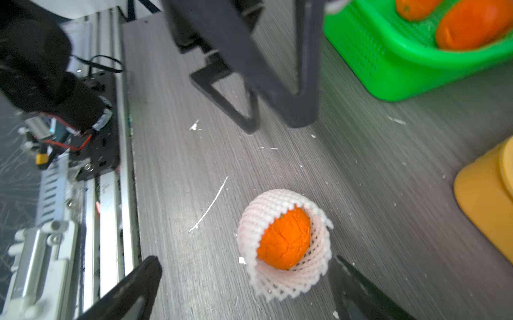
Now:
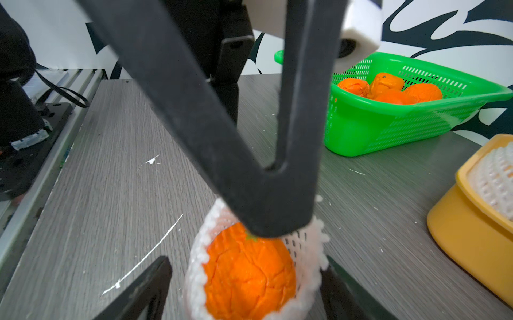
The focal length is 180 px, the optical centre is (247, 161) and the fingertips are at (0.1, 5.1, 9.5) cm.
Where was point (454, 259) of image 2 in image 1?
[467, 215]
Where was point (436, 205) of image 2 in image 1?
[471, 165]
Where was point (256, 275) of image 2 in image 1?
[281, 241]
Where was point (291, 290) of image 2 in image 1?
[305, 248]
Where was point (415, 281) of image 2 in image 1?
[417, 230]
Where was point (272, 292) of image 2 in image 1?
[292, 250]
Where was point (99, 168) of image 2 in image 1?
[157, 138]
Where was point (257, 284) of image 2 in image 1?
[282, 246]
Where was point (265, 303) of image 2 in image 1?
[287, 255]
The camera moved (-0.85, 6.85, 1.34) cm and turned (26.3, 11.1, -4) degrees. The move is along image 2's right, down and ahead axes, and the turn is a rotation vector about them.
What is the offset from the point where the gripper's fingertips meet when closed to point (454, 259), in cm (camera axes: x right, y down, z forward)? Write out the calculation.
Match in image 1: (467, 215)
Lens distortion: small
Without the rotation = (467, 215) rotated by (-26.3, -11.1, 4) degrees = (434, 319)
Parallax in y = 319 - 259 = 60 px
Pixels from centre = 319 - 161 = 158 px
Depth = (focal length * move down - pixels from centre * move ahead) / parallax = (180 * 6.85 - 158 * 1.34) / 60 = (1233 - 211.72) / 60 = 1021.28 / 60 = 17.0 cm
Right of the camera: about 19.7 cm
Down from the camera: about 8.6 cm
From the fingertips = (right, down, depth) - fingertips = (19.7, 8.6, 17.0) - (0.1, 5.1, 9.5) = (19.6, 3.5, 7.5) cm
Between the fingers? no
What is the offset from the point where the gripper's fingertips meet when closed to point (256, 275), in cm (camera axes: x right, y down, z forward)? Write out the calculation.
Match in image 1: (281, 241)
Lens distortion: small
Without the rotation = (281, 241) rotated by (-26.3, -11.1, 4) degrees = (240, 376)
Parallax in y = 376 - 275 = 101 px
Pixels from centre = 376 - 161 = 215 px
Depth = (focal length * move down - pixels from centre * move ahead) / parallax = (180 * 6.85 - 215 * 1.34) / 101 = (1233 - 288.1) / 101 = 944.9 / 101 = 9.4 cm
Right of the camera: about 0.5 cm
Down from the camera: about 5.5 cm
From the fingertips = (right, down, depth) - fingertips = (0.5, 5.5, 9.4) - (0.1, 5.1, 9.5) = (0.4, 0.4, -0.1) cm
Between the fingers? yes
